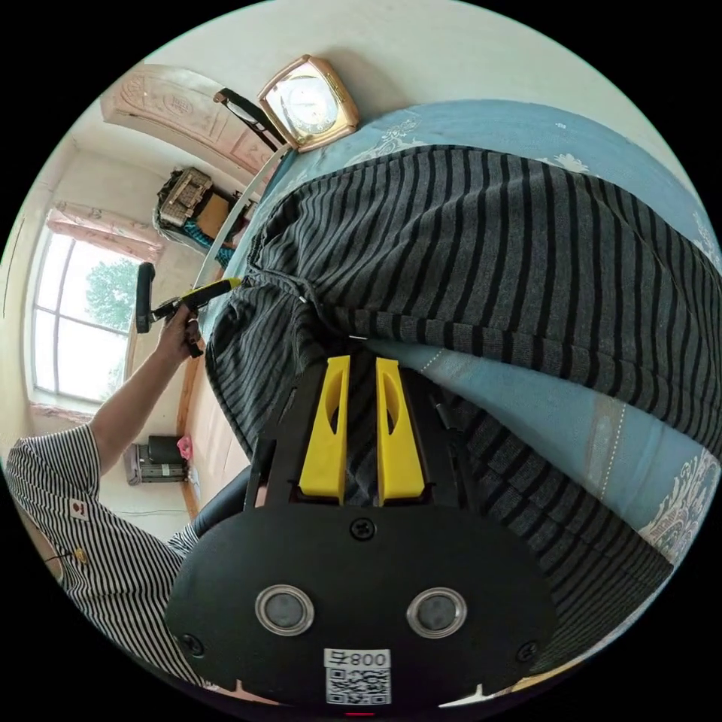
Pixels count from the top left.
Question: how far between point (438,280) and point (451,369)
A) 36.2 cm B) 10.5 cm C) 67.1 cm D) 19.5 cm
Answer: B

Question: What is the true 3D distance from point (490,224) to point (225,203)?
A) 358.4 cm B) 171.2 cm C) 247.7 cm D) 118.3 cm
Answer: C

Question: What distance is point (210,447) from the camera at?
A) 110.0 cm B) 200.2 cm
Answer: B

